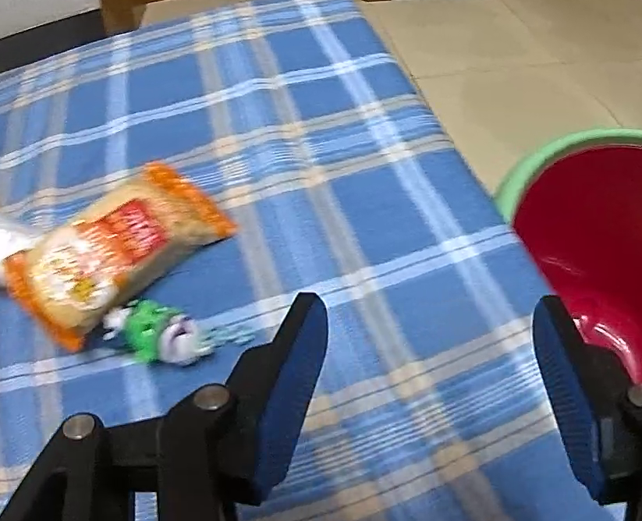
Operator: What's the camera's distance to point <195, 296>? Use millimetres.
Robot: The scene depth at point <195, 296> is 209 millimetres.
Operator: between point <518, 92> and point <202, 350> which is further from camera
Robot: Of point <518, 92> and point <202, 350>, the one farther from the camera is point <518, 92>.
Operator: In terms of distance to the camera, which is greater: point <598, 171> or point <402, 441>?
Robot: In this photo, of point <598, 171> and point <402, 441>, the more distant one is point <598, 171>.
Operator: What's the range from the camera to point <528, 47>? Use millimetres.
Robot: The z-distance from the camera to point <528, 47> is 1267 millimetres.
Operator: Give me the range from the camera to point <345, 14>. Use millimetres.
Robot: Point <345, 14> sits 331 millimetres from the camera.
Operator: Could you work out the distance between point <202, 350> and point <528, 47>? Use millimetres.
Robot: Point <202, 350> and point <528, 47> are 1447 millimetres apart.
